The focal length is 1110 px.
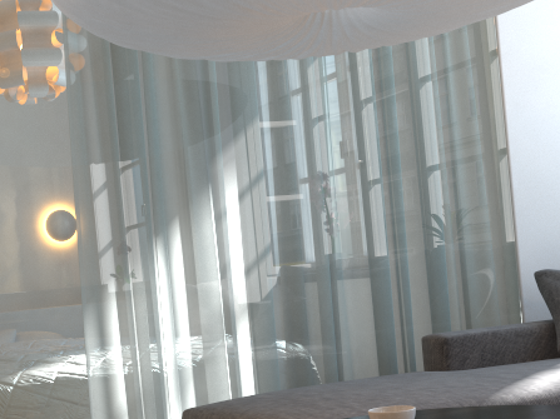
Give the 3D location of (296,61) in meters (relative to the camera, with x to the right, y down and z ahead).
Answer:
(0.05, -0.55, 4.22)

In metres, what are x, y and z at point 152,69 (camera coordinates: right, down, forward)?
(-0.46, -0.50, 3.97)

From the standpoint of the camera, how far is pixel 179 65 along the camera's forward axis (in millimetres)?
4017

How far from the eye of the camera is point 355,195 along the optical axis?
428cm

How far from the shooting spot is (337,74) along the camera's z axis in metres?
4.29

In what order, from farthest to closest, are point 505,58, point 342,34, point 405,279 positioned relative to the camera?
1. point 505,58
2. point 405,279
3. point 342,34

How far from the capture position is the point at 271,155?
4140 mm

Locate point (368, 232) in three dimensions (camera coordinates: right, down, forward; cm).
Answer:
(33, 9, 429)

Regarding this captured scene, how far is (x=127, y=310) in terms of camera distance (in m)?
3.84

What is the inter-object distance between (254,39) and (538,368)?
4.83ft

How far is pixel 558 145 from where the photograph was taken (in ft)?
15.4

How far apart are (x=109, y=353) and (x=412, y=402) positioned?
1.18 m

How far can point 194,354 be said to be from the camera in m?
3.93

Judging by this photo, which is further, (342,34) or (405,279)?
(405,279)

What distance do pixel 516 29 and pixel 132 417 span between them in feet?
7.26

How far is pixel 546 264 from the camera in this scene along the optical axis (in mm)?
4623

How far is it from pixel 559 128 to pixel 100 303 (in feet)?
6.79

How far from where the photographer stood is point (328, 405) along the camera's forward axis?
10.5 ft

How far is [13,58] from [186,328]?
112cm

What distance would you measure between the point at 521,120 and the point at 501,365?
45.8 inches

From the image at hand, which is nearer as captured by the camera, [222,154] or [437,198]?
[222,154]

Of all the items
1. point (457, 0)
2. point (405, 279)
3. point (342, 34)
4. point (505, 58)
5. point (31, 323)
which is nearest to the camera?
point (457, 0)

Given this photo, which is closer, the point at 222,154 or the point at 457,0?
the point at 457,0
